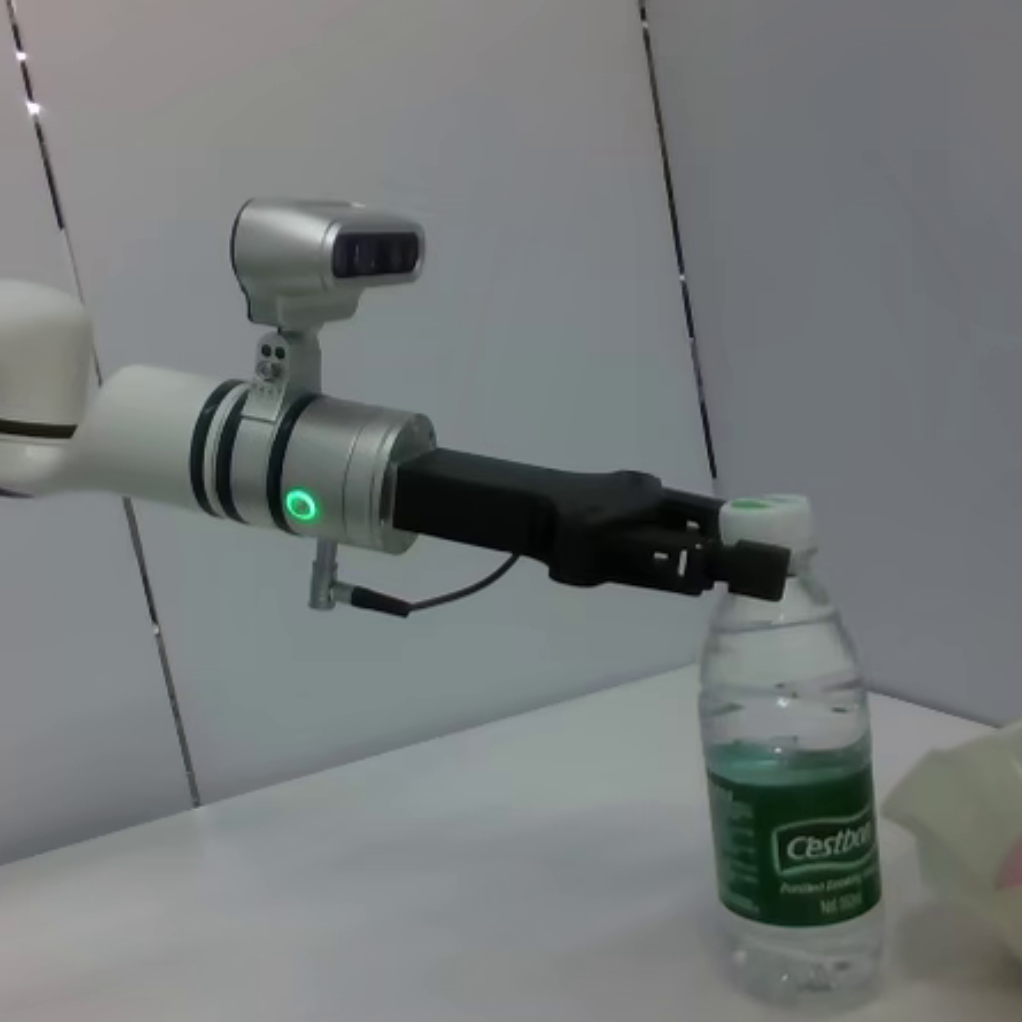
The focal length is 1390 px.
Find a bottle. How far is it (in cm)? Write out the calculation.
Position in the image: (784, 699)
Edge pixels: (761, 499), (814, 1003)
Span in pixels = sqrt((814 - 761)^2 + (1003 - 499)^2) = 507 px
Real span ≈ 18.4 cm
Depth = focal length * real span / span in pixels = 1390 * 18.4 / 507 = 50.4 cm
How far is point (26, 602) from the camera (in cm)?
87.5
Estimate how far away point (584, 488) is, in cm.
53.6
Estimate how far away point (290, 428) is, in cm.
56.4
